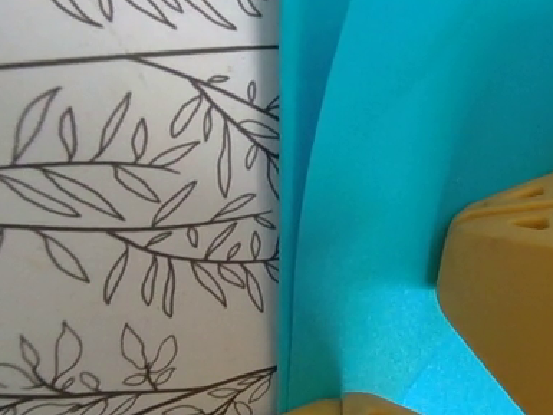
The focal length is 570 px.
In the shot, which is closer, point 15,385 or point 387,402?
point 15,385

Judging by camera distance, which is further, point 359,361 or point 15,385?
point 359,361

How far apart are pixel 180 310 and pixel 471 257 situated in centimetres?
4.4

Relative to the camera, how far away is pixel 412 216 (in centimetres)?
8.7

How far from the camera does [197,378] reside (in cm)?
7.7

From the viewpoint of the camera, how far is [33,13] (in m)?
0.06

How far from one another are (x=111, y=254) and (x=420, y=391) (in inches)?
2.50

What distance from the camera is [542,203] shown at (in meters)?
0.09

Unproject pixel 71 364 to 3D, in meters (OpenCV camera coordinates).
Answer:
(-0.024, 0.018, 0.067)

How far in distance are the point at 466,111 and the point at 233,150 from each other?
3.9cm

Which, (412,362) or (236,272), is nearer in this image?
(236,272)

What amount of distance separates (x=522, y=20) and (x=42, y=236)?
7.6 centimetres

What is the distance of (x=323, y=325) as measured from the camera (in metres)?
0.08

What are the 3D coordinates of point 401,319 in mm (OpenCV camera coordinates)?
(21, 19, 93)

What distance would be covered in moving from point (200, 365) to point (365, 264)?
0.092 ft

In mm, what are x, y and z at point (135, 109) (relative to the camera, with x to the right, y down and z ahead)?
(-15, -11, 63)

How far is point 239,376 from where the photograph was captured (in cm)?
8.0

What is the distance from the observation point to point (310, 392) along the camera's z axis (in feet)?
0.29

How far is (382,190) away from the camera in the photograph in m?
0.08

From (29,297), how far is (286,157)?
34 millimetres

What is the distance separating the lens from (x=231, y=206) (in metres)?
0.07
